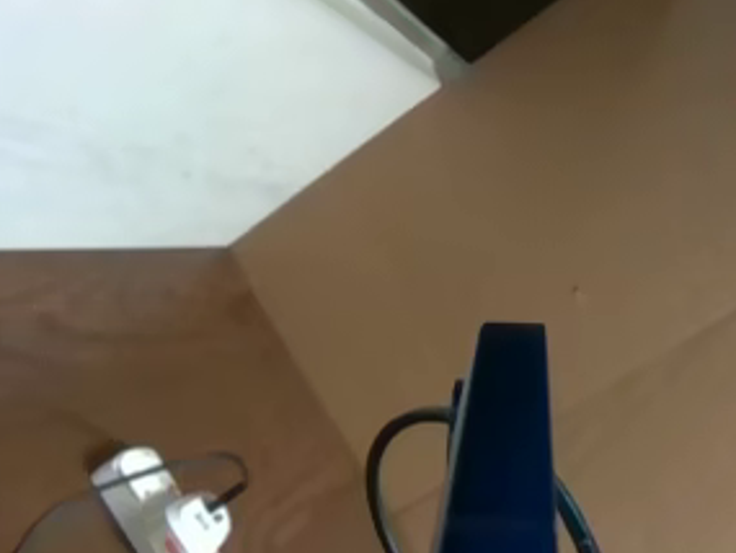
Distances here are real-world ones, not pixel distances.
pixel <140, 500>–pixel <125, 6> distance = 36.6 centimeters
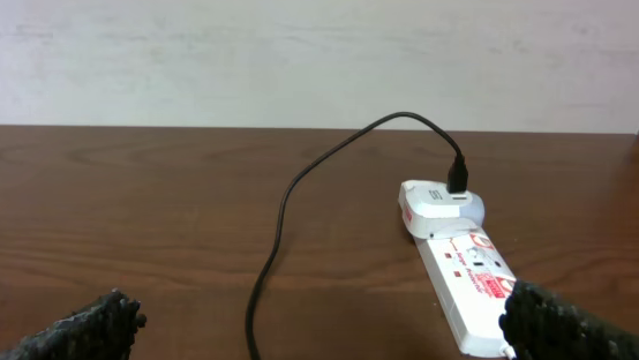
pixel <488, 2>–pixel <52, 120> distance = 69.3 centimeters
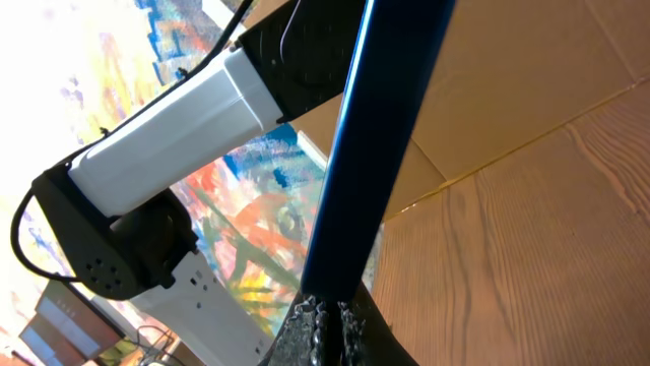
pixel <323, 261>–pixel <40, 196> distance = 28.0 centimeters
